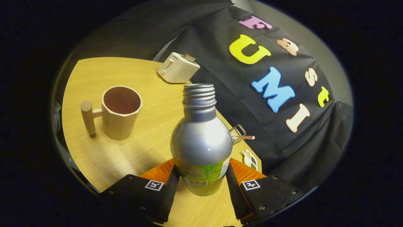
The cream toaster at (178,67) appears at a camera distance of 19 in.
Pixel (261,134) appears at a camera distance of 29 in.
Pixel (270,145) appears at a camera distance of 28 in.
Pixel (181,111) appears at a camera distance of 17 in.
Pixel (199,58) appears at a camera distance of 30 in.
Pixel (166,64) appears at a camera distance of 20 in.
